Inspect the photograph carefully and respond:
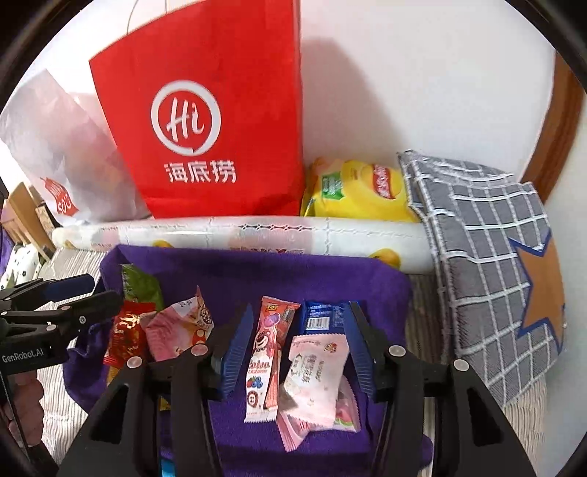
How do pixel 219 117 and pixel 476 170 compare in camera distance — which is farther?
pixel 476 170

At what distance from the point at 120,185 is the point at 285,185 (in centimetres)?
25.5

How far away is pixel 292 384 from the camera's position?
0.472 ft

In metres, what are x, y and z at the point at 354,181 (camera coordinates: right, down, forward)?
(0.072, -0.087, 0.274)

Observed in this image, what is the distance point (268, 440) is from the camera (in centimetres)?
13.7

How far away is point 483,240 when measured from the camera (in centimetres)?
20.2

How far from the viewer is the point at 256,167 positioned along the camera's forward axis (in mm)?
211

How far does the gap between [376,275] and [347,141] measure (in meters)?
0.204

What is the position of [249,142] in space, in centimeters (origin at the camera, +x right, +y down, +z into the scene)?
(-4.5, -10.0, 19.1)

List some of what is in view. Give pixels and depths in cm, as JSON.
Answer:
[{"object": "red bag", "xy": [206, 121], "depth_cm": 17.4}, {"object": "wall", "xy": [404, 92], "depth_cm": 22.7}]

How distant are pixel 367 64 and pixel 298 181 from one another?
7.37 inches

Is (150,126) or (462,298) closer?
(462,298)

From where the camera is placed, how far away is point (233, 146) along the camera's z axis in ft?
0.639

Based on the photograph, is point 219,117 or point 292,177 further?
point 292,177

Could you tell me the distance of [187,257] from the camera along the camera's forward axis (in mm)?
226

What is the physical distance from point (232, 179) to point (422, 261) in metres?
0.219

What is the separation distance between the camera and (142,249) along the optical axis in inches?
8.88

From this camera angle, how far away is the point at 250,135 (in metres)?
0.184
